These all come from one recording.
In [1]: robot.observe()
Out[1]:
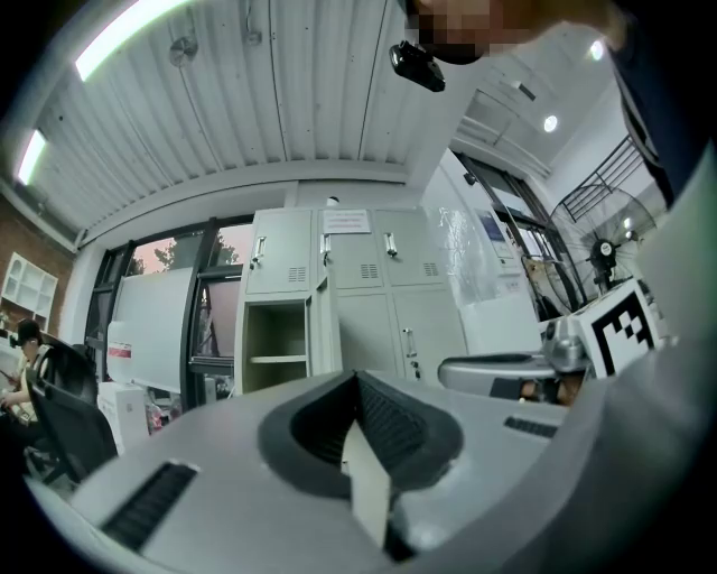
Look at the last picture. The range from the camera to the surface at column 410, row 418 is 2.2 in.
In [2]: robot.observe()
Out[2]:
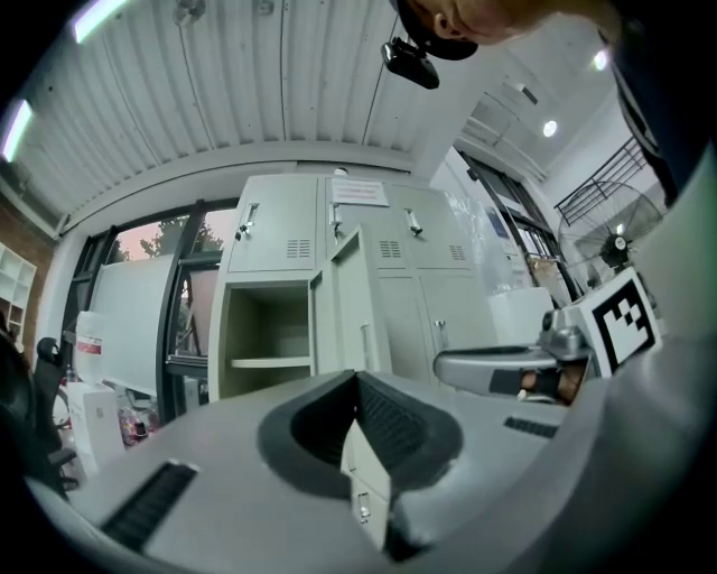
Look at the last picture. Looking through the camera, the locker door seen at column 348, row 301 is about 10.9 in away.
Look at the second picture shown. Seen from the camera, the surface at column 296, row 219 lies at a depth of 20.2 in.
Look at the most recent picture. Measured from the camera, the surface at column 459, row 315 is 19.9 in away.
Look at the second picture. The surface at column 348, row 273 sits 11.4 in from the camera.
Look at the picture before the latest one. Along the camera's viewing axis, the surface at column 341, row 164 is 57.1 in out.
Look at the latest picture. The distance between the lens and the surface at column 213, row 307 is 14.7 in.
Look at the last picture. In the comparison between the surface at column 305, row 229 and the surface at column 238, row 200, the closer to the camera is the surface at column 305, row 229.
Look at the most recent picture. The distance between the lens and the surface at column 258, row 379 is 20.5 in.
